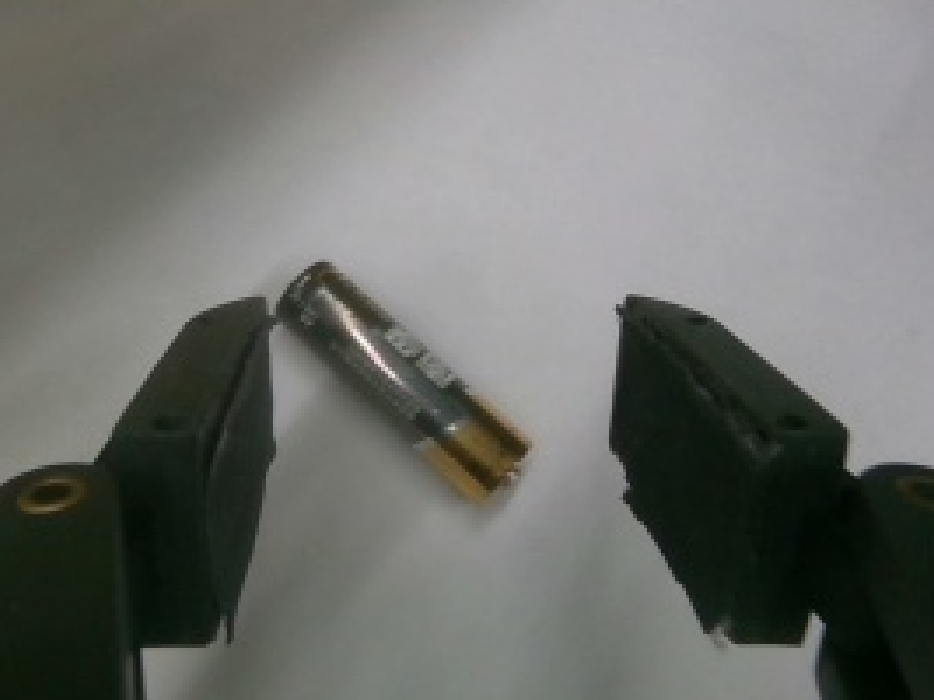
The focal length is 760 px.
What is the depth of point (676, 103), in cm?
17.6
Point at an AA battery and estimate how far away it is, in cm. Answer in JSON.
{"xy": [407, 379], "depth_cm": 13.0}
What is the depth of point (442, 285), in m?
0.149
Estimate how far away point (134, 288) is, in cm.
14.0
